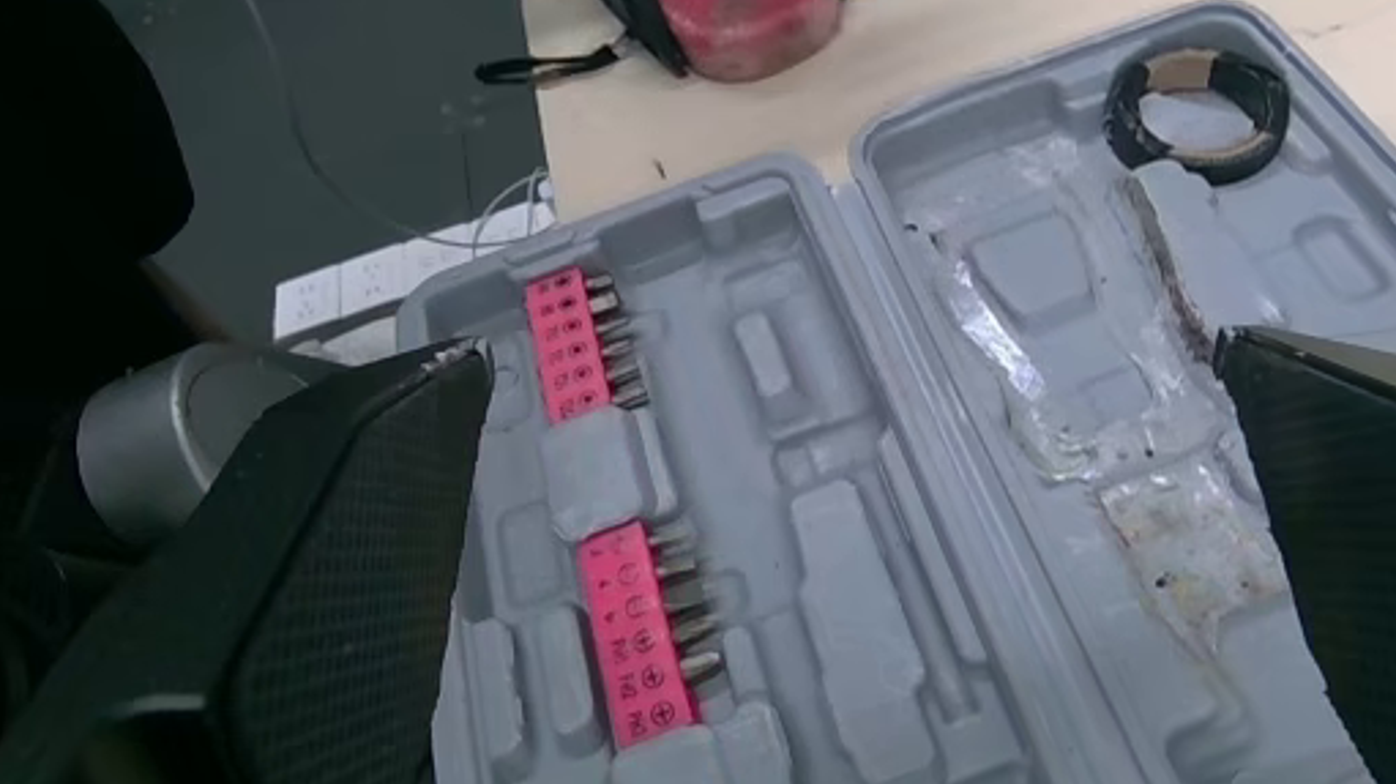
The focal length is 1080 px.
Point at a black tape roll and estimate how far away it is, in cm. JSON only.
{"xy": [1233, 75], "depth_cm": 28.6}
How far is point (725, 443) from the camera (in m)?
0.256
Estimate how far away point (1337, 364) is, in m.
0.081
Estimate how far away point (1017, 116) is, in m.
0.297
